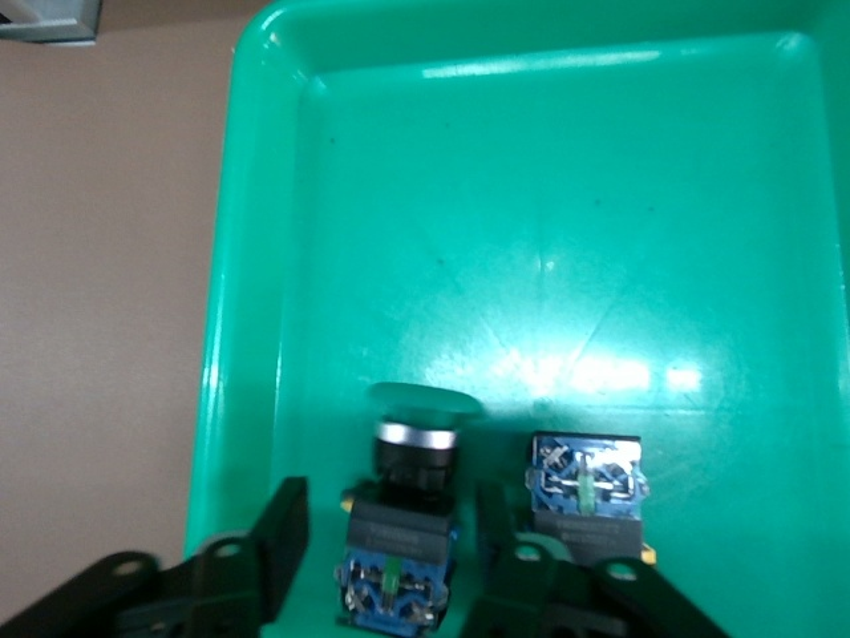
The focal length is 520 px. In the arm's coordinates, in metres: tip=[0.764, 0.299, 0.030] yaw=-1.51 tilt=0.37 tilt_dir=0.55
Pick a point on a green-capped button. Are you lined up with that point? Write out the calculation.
Green-capped button: at (405, 477)
Where the gripper would land: (395, 508)
Error right in the picture: about 0.004 m
Error up in the picture: about 0.010 m
Picture right, in the arm's axes = (cos(yaw), sin(yaw)) = (cos(-1.51), sin(-1.51)) = (0.061, -0.998)
Picture up, in the arm's axes = (-sin(yaw), cos(yaw)) = (0.998, 0.061)
Move = error right * picture right + error up * picture up = 0.004 * (0.061, -0.998) + 0.010 * (0.998, 0.061) = (0.010, -0.003) m
Goal = tip + move = (0.764, 0.299) + (0.010, -0.003) = (0.774, 0.296) m
Length of the move = sqrt(0.010^2 + (-0.003)^2) = 0.010 m
Lined up (within 0.02 m)? 0.010 < 0.02, so yes
